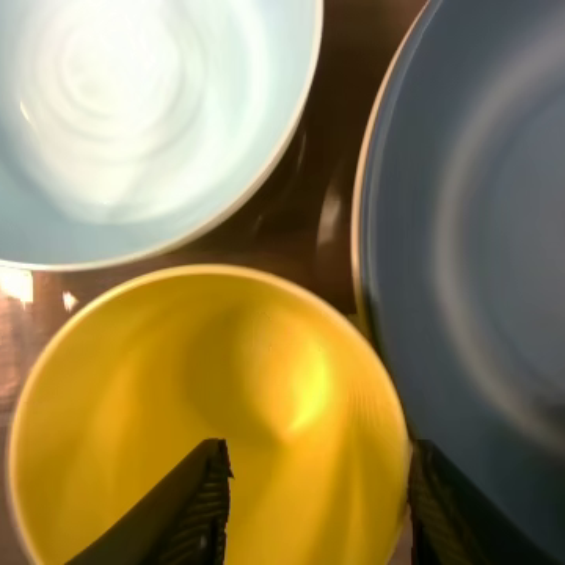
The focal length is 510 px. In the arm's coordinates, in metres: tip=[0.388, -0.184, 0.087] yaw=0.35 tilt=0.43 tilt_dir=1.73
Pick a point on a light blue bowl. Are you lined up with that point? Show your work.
Light blue bowl: at (55, 131)
Spot straight below the gripper: (301, 383)
Offset right in the picture ~ -0.075 m
Offset up in the picture ~ 0.078 m
Picture right, in the arm's axes = (cos(yaw), sin(yaw)) = (cos(0.35), sin(0.35)) = (0.939, 0.343)
Picture up, in the arm's axes = (-sin(yaw), cos(yaw)) = (-0.343, 0.939)
Move = offset right * picture right + offset up * picture up = -0.075 * (0.939, 0.343) + 0.078 * (-0.343, 0.939) = (-0.097, 0.048) m
Target = tip + move = (0.388, -0.184) + (-0.097, 0.048) = (0.291, -0.136) m
Distance to move = sqrt((-0.097)**2 + 0.048**2) = 0.108 m
Lined up (within 0.02 m)? 0.108 >= 0.02, so no
